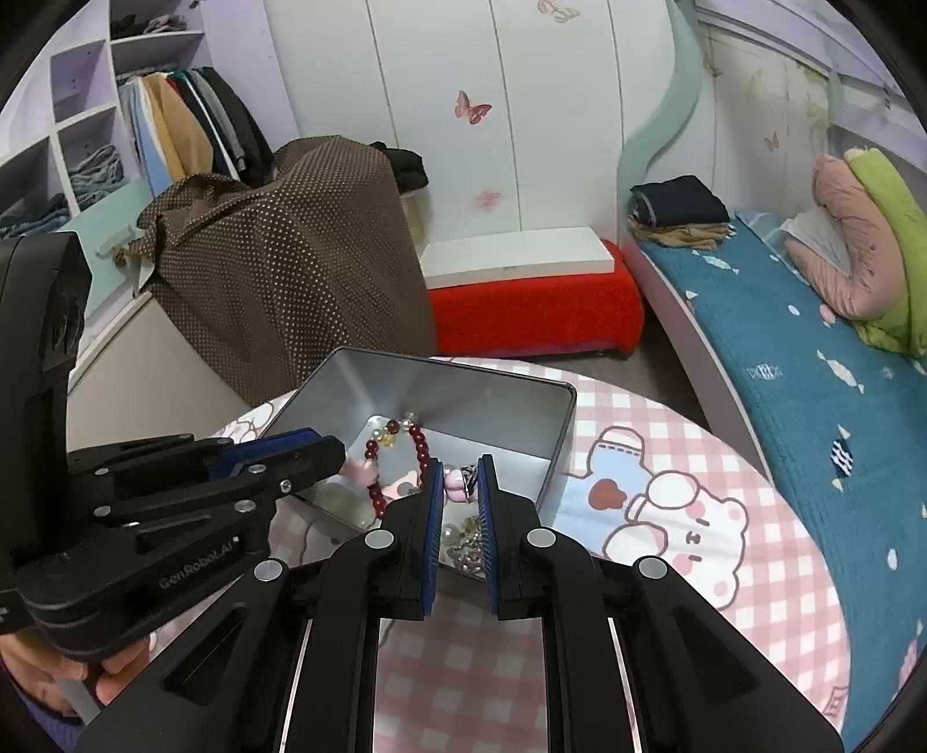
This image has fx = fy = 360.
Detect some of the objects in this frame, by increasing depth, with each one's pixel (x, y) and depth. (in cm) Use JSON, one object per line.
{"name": "gray metal tray", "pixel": [464, 413], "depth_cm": 20.6}
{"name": "red bead bracelet", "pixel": [375, 492], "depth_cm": 20.8}
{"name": "brown polka dot cloth", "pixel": [263, 283], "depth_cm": 59.7}
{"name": "dark folded clothing", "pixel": [684, 200], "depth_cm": 86.7}
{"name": "brown folded clothing", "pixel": [701, 237], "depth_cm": 88.0}
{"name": "hanging clothing", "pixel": [258, 156], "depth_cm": 90.6}
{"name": "dark folded clothing", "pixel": [409, 174], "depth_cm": 100.5}
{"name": "red cloth", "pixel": [580, 313], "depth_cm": 109.8}

